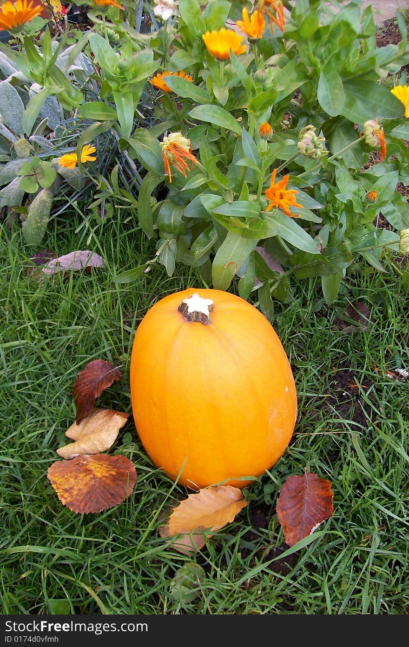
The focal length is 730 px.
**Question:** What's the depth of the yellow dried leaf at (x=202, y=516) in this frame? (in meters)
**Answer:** Approximately 0.783 meters.

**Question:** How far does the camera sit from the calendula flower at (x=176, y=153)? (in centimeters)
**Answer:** Approximately 79.0 centimeters.

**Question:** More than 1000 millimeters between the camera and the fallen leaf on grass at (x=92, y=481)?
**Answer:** No.

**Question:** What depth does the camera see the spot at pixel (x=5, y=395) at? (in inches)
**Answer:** Approximately 36.3 inches.

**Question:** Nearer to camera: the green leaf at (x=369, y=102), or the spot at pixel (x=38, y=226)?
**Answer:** The green leaf at (x=369, y=102).

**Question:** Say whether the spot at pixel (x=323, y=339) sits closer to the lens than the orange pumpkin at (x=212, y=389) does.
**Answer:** No.

